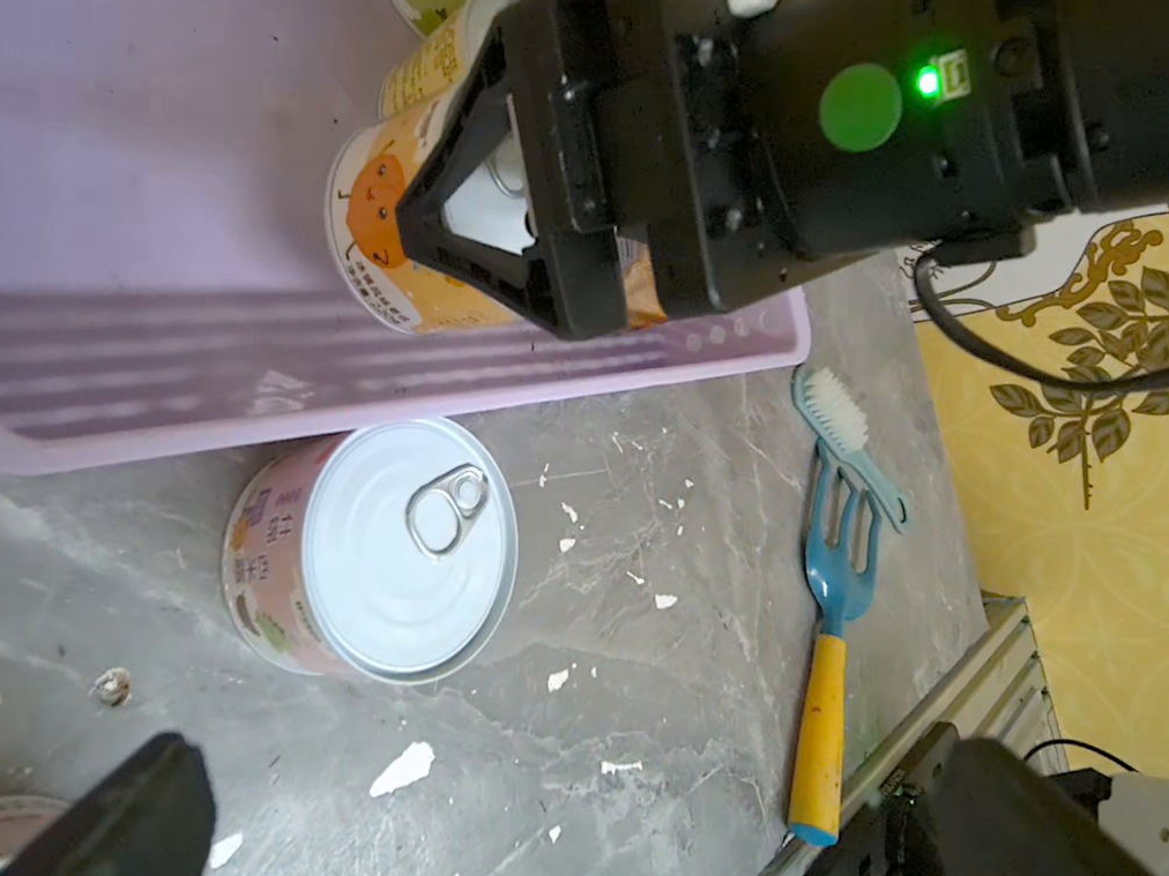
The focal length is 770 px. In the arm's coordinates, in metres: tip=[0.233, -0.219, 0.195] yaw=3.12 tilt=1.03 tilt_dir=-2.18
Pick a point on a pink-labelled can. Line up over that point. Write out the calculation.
Pink-labelled can: pixel (367, 576)
Spot straight below the gripper: (123, 689)
Error right in the image ≈ 0.044 m
Error up in the image ≈ 0.029 m
Image right, in the arm's axes = (cos(yaw), sin(yaw)) = (cos(3.12), sin(3.12)) = (-1.000, 0.022)
Image up, in the arm's axes = (-sin(yaw), cos(yaw)) = (-0.022, -1.000)
Move = error right · image right + error up · image up = 0.044 · (-1.000, 0.022) + 0.029 · (-0.022, -1.000) = (-0.045, -0.028) m
Goal = tip + move = (0.233, -0.219) + (-0.045, -0.028) = (0.188, -0.247) m
Length of the move = √((-0.045)² + (-0.028)²) = 0.053 m
Lined up before the move (within 0.02 m)? 0.053 ≥ 0.02, so no
